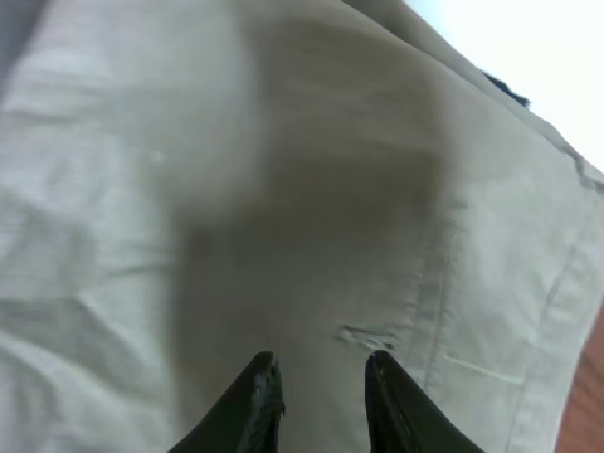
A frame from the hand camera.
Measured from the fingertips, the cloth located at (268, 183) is 0.140 metres away.
